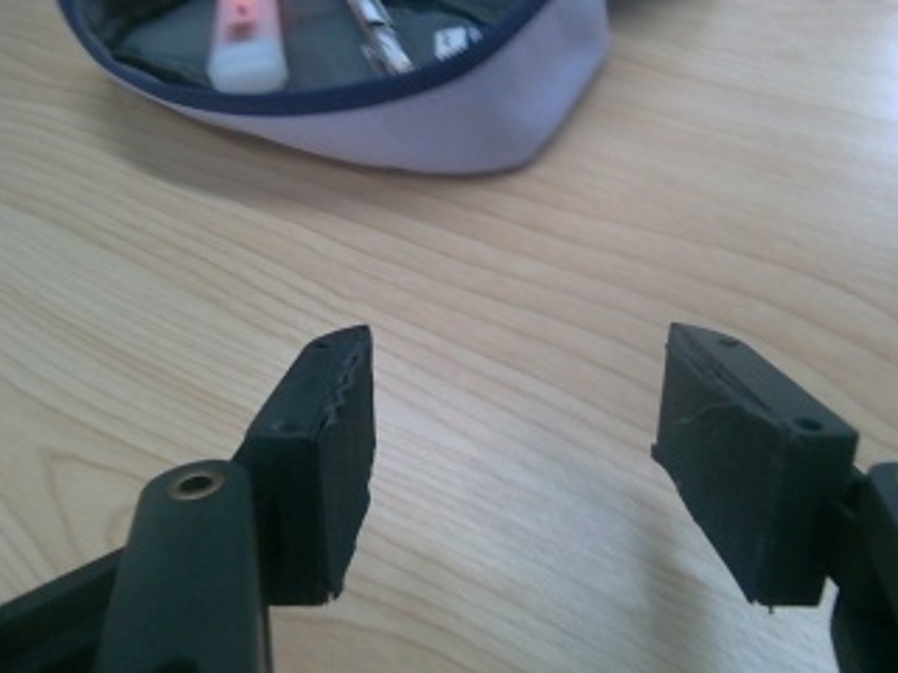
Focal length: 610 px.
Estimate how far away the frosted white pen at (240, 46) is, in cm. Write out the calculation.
Real span ≈ 2.5 cm
Endpoints: (211, 46), (282, 46)
Span in pixels = 282 − 211 = 71 px
Distance from the camera = focal length × real span / span in pixels = 610 × 2.5 / 71 = 21.5 cm
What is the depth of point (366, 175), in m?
0.204
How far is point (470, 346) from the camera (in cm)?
15.4
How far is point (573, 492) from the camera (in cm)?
12.6
